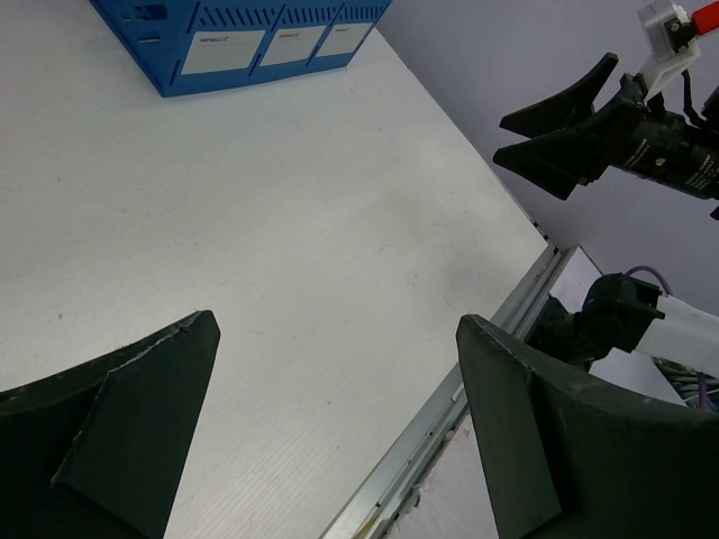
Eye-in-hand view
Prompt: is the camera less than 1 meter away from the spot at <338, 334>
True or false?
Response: true

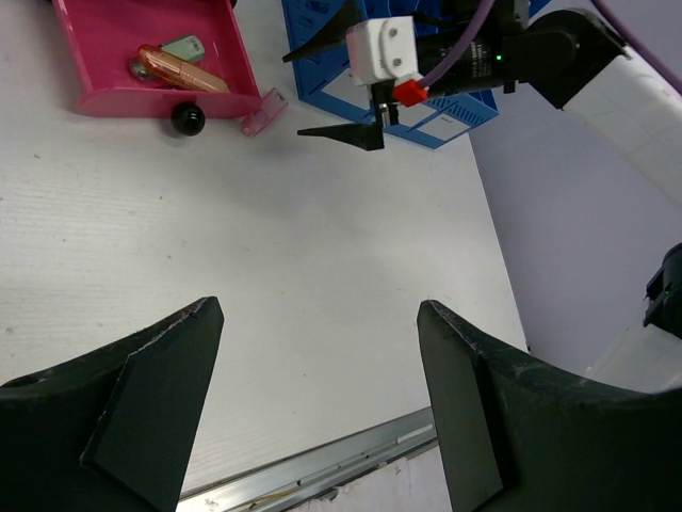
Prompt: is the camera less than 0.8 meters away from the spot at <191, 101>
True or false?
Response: true

